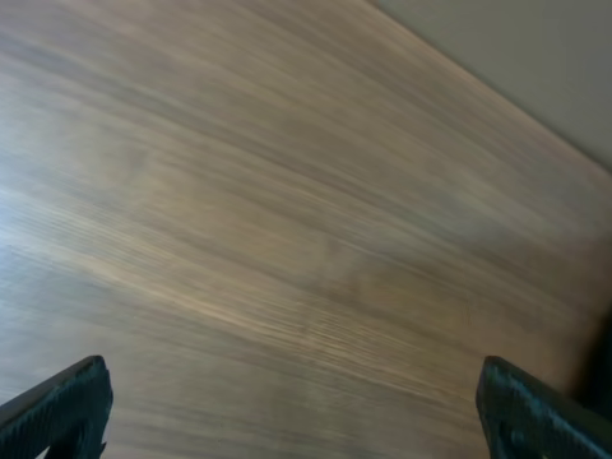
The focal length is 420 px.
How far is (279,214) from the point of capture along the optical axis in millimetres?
343

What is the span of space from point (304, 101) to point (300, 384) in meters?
0.247

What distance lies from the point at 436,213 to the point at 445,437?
0.685 ft

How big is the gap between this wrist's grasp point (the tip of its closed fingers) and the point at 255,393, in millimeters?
223

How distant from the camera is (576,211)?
1.776 ft

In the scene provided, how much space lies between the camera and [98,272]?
0.890 feet

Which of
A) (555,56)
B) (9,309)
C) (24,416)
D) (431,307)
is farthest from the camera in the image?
(555,56)

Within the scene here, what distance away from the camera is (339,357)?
335mm

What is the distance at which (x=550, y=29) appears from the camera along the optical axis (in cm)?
43.3

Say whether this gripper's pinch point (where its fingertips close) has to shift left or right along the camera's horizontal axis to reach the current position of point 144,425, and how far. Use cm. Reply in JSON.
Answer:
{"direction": "left", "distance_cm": 10.1}

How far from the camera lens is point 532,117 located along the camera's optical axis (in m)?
0.546

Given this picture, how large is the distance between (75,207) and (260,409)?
19.1cm

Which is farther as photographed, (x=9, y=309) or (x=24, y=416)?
(x=9, y=309)

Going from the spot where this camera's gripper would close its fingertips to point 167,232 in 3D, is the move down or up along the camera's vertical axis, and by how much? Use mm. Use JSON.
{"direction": "up", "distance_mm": 32}

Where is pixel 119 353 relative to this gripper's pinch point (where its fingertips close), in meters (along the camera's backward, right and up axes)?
(-0.170, -0.119, -0.047)

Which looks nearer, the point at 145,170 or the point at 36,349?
the point at 36,349

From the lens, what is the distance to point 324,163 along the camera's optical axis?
14.84 inches

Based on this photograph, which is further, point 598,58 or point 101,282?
point 598,58

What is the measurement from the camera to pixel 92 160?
287 mm

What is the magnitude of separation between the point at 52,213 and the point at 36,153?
4.3 cm

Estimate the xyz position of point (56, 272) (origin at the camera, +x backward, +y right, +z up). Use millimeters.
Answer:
(-260, -160, -27)

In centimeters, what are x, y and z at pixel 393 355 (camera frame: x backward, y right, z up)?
(-35.9, 7.5, -10.9)

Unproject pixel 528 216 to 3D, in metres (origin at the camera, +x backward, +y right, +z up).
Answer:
(-0.492, 0.263, 0.016)

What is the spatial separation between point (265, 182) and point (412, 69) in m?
0.238

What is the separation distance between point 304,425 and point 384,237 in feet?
0.577

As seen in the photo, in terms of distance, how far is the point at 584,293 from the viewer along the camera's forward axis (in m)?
0.504

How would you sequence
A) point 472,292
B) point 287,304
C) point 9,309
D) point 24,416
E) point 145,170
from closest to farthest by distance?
point 24,416 < point 9,309 < point 145,170 < point 287,304 < point 472,292
